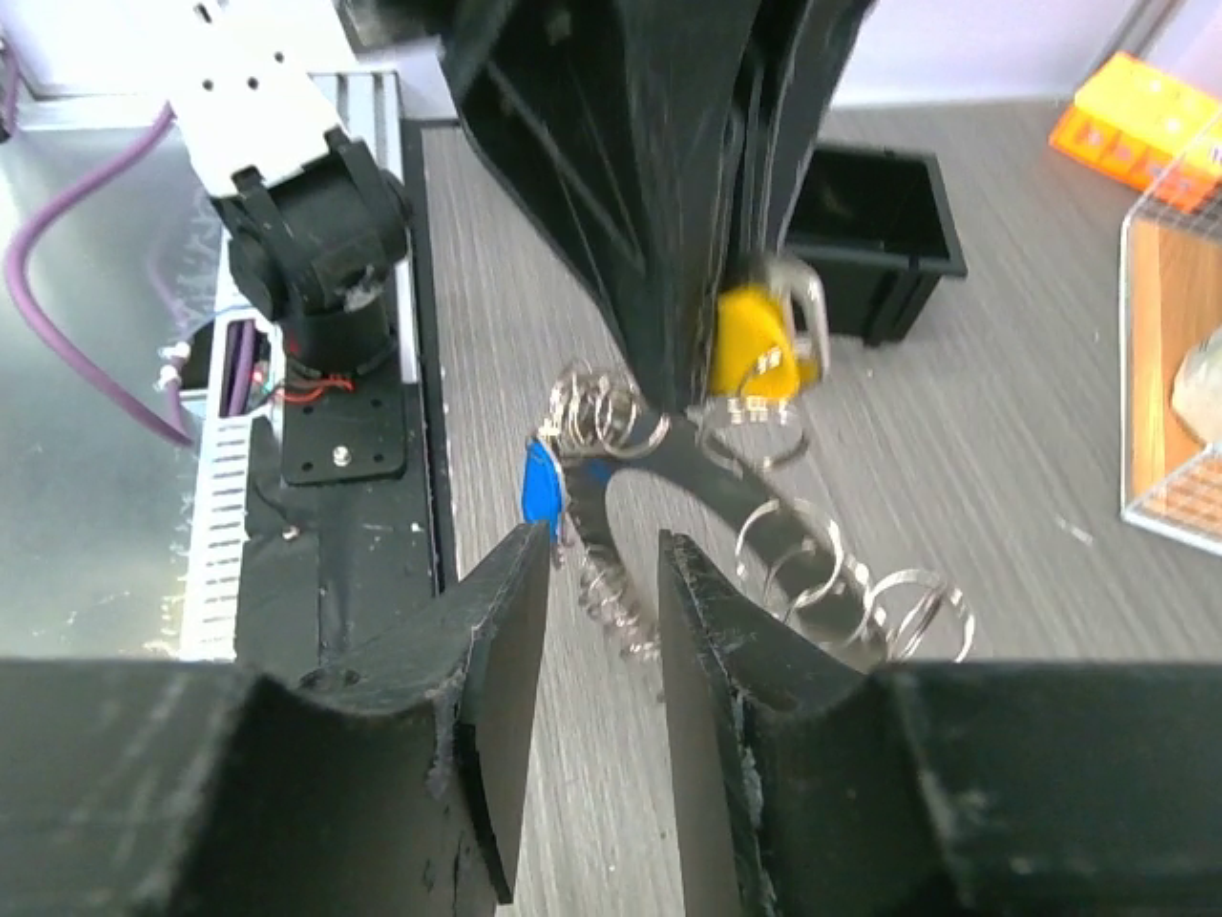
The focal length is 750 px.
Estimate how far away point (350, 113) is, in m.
0.616
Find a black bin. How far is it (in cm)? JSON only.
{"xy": [871, 224], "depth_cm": 56.1}
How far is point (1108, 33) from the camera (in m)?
0.741
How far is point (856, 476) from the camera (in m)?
0.464
